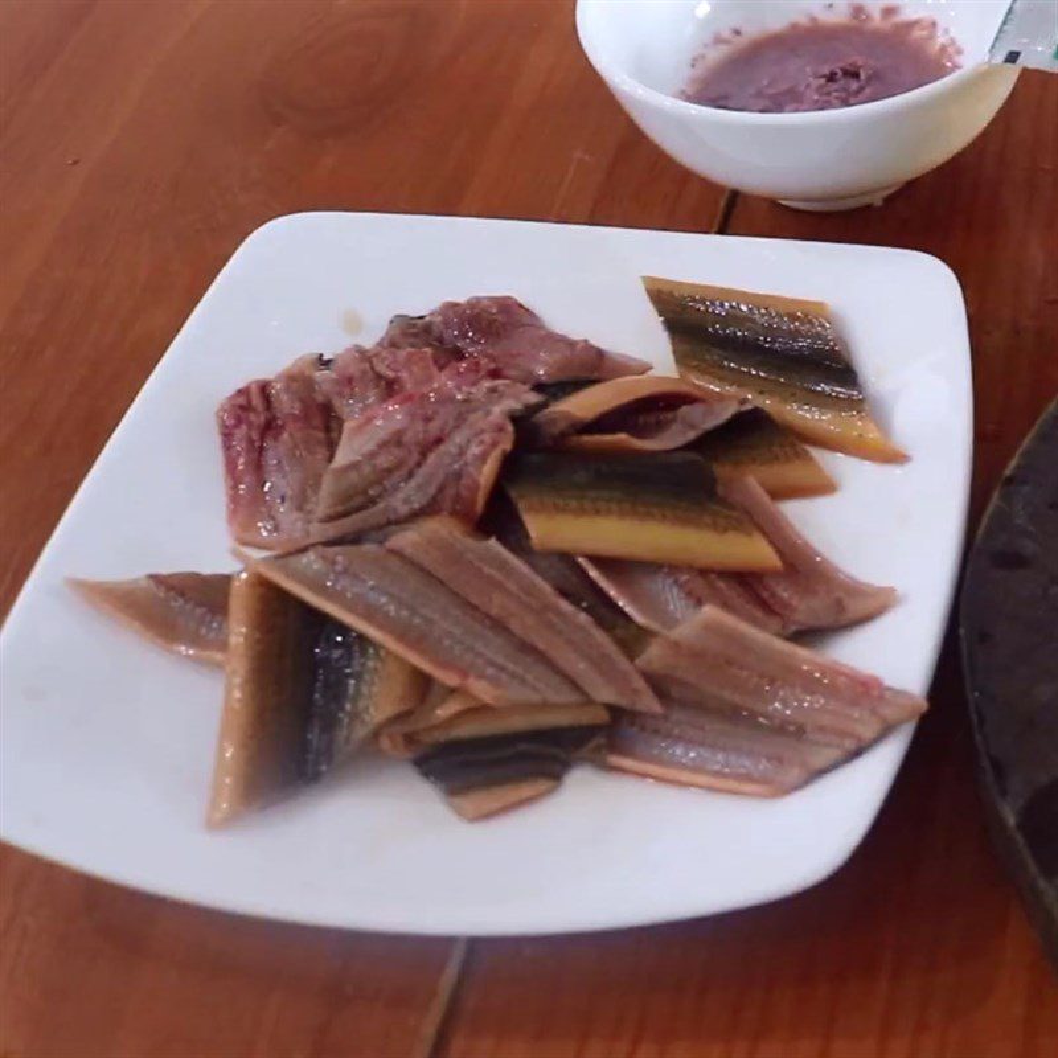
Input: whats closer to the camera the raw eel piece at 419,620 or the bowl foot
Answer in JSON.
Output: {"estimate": "raw eel piece"}
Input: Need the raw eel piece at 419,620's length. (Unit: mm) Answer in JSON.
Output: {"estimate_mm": 74}
